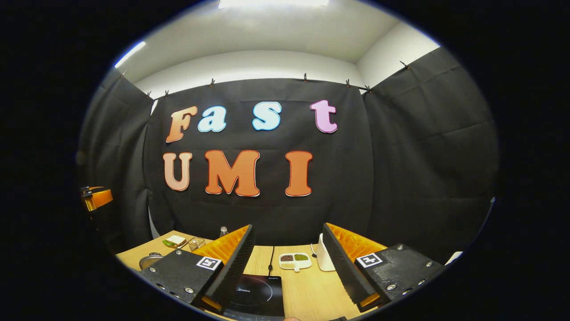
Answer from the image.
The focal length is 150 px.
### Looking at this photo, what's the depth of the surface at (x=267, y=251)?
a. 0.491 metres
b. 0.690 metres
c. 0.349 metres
b. 0.690 metres

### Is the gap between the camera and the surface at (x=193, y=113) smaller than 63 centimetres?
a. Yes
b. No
b. No

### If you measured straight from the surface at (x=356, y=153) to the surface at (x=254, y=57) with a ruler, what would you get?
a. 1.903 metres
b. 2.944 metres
a. 1.903 metres

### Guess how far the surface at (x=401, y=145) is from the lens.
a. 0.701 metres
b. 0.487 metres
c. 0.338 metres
a. 0.701 metres

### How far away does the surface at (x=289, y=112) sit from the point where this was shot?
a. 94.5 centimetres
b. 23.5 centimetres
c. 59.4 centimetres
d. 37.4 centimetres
a. 94.5 centimetres

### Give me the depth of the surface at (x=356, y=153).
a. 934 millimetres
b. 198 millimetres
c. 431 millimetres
a. 934 millimetres

